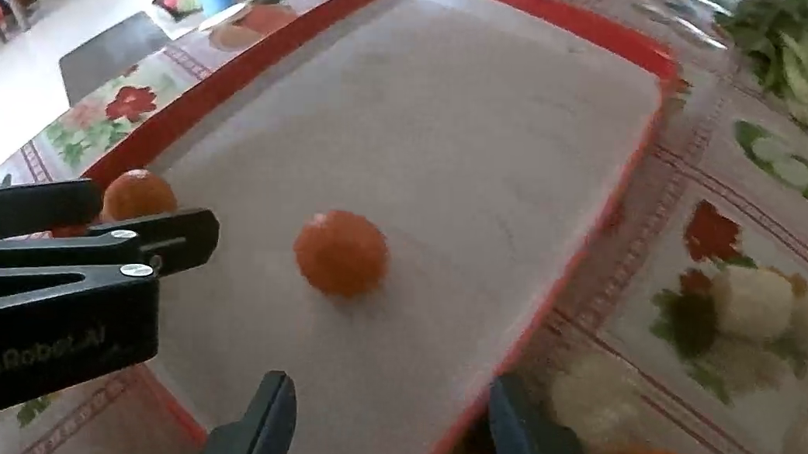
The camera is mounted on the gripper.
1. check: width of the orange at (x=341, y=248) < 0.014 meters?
no
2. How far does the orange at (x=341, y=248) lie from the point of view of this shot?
0.165 meters
